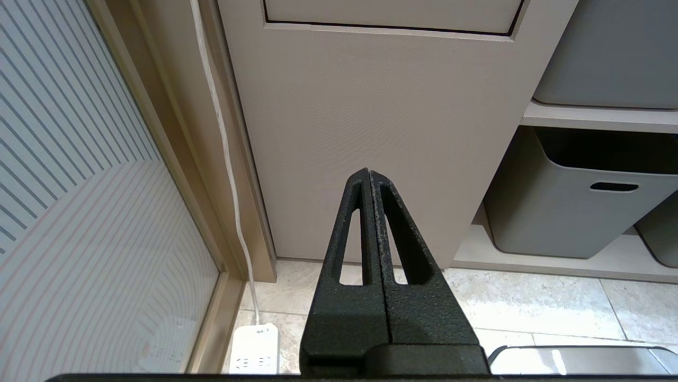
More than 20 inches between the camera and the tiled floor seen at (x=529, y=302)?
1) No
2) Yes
2) Yes
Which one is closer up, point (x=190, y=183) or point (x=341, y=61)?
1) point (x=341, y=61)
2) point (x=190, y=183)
1) point (x=341, y=61)
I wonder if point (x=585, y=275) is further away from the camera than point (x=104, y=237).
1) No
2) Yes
2) Yes
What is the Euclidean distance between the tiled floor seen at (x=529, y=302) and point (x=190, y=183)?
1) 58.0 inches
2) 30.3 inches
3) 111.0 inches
2) 30.3 inches
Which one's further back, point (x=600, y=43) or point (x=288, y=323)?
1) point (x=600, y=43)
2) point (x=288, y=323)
2) point (x=288, y=323)
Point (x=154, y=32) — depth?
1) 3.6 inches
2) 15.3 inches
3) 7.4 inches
2) 15.3 inches
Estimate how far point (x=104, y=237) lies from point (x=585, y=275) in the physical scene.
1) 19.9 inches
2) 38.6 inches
2) 38.6 inches
